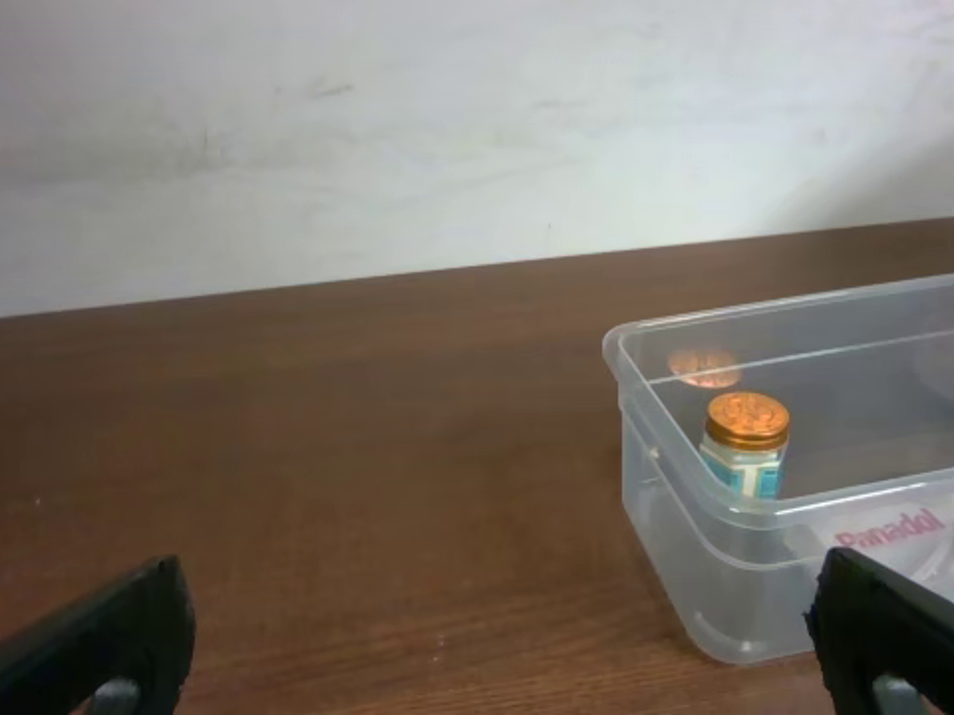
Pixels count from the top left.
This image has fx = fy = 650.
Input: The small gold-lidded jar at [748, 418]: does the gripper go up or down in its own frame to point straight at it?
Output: Move the gripper down.
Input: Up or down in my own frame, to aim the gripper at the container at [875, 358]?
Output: The gripper should go down.
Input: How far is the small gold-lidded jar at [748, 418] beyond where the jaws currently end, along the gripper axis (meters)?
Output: 0.203 m from the fingertips.
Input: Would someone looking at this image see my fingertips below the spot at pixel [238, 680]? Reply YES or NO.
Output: NO.
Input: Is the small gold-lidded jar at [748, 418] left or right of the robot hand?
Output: That's right.
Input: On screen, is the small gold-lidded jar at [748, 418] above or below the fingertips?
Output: In the picture, the small gold-lidded jar at [748, 418] is above the fingertips.
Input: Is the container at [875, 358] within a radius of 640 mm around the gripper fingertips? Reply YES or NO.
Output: YES.
